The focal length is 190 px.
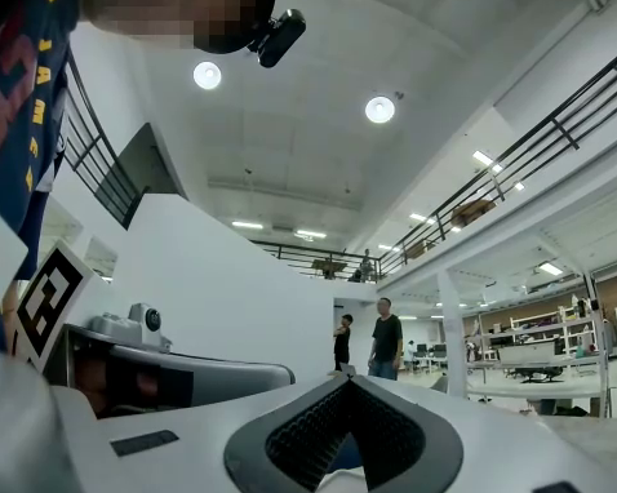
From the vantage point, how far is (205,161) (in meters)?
6.10

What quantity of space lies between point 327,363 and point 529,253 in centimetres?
427.5

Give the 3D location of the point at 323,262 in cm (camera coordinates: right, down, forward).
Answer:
(41.8, 45.9, 562.4)

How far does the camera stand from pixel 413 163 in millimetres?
4146

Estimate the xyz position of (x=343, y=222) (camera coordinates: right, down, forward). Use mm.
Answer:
(1386, -972, 7764)

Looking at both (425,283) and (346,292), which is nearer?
(425,283)

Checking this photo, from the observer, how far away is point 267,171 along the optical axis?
6247 millimetres

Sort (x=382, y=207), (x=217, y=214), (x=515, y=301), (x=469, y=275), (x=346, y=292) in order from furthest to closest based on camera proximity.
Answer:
(x=217, y=214) → (x=382, y=207) → (x=346, y=292) → (x=469, y=275) → (x=515, y=301)

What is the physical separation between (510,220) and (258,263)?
3.69 m

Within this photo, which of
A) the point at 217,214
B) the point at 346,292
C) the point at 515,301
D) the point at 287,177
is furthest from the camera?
the point at 217,214

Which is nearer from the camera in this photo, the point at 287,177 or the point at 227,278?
the point at 227,278

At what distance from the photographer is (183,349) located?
7.778 feet

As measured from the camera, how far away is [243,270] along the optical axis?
3074 mm

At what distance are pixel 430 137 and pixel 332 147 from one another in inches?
102.11

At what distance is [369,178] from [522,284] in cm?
514.2

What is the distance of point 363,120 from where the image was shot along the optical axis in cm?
447.1

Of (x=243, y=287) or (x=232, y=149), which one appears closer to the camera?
(x=243, y=287)

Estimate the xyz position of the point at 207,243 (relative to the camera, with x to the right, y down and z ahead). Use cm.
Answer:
(-161.1, -8.6, 307.8)

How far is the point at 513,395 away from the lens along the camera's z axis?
1.05m

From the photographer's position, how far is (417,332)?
6.44m

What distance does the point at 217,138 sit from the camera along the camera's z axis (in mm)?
5441

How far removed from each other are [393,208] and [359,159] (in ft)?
5.70

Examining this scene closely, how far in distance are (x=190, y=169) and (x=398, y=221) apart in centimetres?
692.1
